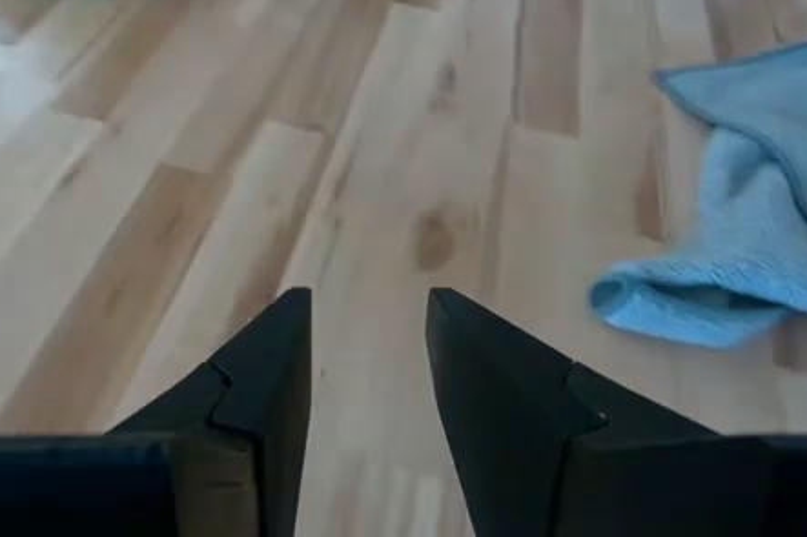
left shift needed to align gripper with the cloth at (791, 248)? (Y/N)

N

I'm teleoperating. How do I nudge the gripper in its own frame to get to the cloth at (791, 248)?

right 7.8 inches; down 1.9 inches; forward 5.7 inches

